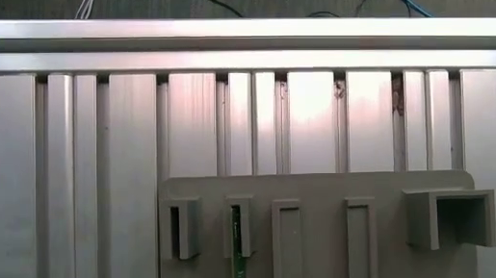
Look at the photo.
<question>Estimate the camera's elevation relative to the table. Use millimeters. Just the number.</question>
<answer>254</answer>
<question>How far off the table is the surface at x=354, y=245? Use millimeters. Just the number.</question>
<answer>16</answer>
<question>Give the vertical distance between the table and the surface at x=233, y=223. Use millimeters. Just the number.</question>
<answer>28</answer>
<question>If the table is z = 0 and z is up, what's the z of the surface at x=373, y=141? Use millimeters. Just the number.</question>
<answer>0</answer>
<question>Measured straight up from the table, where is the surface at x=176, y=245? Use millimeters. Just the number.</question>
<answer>25</answer>
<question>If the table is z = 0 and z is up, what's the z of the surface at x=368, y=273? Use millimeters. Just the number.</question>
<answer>16</answer>
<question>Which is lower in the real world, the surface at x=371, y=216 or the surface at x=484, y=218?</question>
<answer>surface at x=371, y=216</answer>
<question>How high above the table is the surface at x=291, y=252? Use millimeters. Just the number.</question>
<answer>16</answer>
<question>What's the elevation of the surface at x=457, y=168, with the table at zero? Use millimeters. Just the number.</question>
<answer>0</answer>
